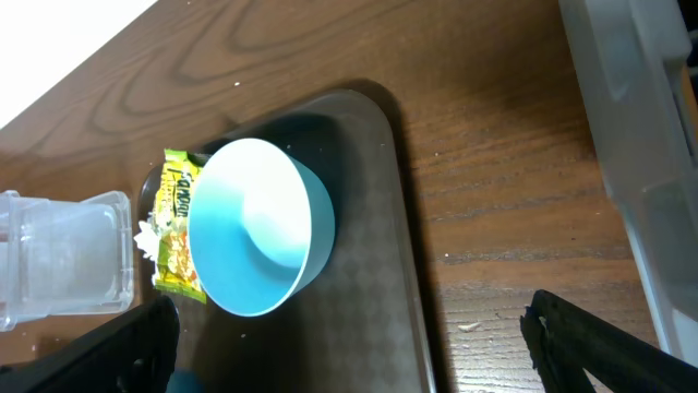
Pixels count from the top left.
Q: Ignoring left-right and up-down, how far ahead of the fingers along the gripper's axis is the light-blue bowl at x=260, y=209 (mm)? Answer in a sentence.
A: The forward offset of the light-blue bowl at x=260, y=209 from the gripper's fingertips along the tool axis is 189 millimeters.
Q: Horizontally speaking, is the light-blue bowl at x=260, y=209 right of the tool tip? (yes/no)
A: no
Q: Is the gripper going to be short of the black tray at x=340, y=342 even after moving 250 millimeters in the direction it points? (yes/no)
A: no
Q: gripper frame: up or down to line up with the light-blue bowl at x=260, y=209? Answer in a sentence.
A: For pointing at the light-blue bowl at x=260, y=209, the required vertical shift in the tool frame is down.
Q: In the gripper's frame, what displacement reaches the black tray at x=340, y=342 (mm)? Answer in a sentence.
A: In the end effector's own frame, reaching the black tray at x=340, y=342 takes a move of 4 millimeters left, 126 millimeters down and 111 millimeters forward.
